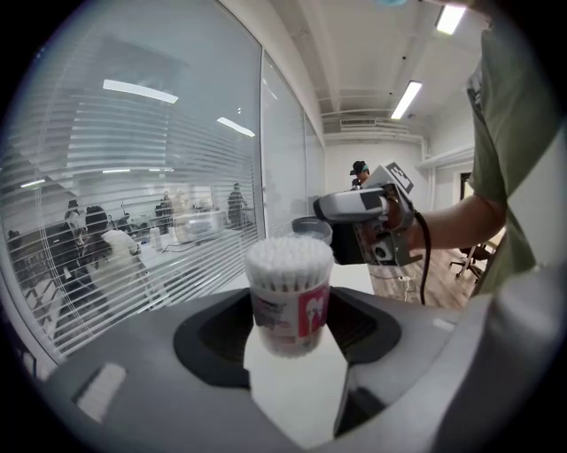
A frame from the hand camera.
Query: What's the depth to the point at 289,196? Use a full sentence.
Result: From the look of it, the point at 289,196 is 117cm from the camera.
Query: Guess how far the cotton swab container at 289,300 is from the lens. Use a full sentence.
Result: The cotton swab container at 289,300 has a depth from the camera of 6cm.
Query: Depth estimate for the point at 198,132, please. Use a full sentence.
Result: The estimated depth of the point at 198,132 from the camera is 39cm.
